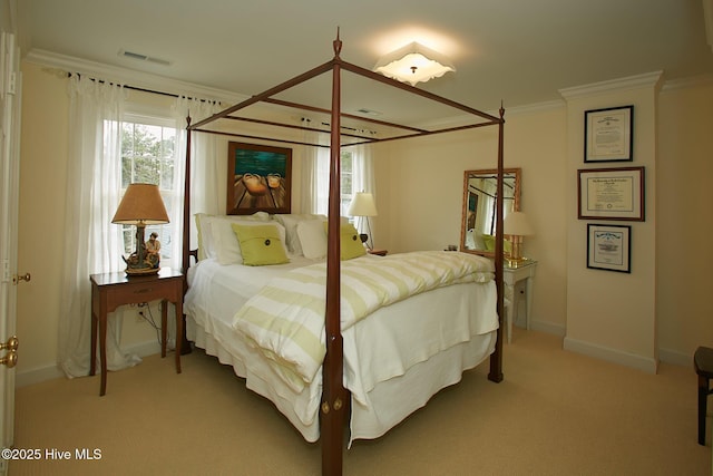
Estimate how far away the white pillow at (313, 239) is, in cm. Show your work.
Opposite edges: (311, 219), (312, 259)
True size: about 36.6 cm
Size in pixels = sqrt((312 - 311)^2 + (259 - 219)^2) = 40 px
Focal length: about 390 px
Depth = focal length * true size / size in pixels = 390 * 36.6 / 40 = 356.9 cm
